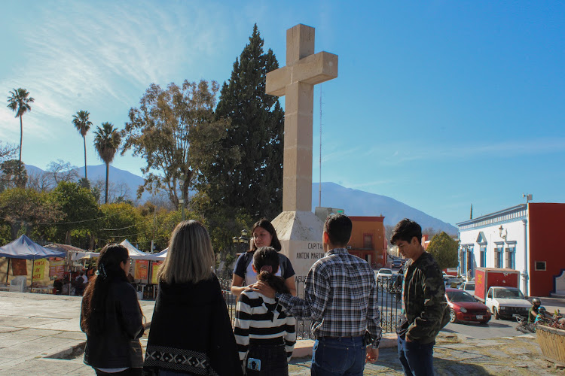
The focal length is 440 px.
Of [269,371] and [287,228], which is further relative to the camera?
[287,228]

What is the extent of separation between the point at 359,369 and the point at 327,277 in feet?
2.26

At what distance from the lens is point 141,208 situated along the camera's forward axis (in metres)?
51.9

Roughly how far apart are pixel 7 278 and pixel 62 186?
19.4 m

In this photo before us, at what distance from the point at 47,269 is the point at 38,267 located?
1.33 feet

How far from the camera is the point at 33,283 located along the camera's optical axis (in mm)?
19422

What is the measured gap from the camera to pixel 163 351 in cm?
269

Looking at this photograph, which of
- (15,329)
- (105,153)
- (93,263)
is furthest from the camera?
(105,153)

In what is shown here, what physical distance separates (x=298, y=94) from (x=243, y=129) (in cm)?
2255

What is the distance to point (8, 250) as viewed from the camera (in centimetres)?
1845

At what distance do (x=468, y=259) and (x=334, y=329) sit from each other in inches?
1531

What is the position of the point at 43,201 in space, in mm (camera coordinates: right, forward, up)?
(-18772, 34656, -1035)

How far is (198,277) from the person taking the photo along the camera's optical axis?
2.66 m

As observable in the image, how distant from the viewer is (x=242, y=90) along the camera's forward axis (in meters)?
31.5

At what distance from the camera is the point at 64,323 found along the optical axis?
28.7ft

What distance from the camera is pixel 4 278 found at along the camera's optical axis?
1964cm

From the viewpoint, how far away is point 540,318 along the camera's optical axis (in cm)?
1172

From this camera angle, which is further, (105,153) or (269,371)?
(105,153)

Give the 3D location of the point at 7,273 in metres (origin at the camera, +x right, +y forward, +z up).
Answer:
(-12.08, 19.42, -3.76)

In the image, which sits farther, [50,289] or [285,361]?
[50,289]

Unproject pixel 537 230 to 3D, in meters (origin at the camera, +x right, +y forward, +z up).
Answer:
(15.38, 26.64, -2.57)

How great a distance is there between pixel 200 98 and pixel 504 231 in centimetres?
2272

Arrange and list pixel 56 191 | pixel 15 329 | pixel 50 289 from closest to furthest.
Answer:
pixel 15 329, pixel 50 289, pixel 56 191
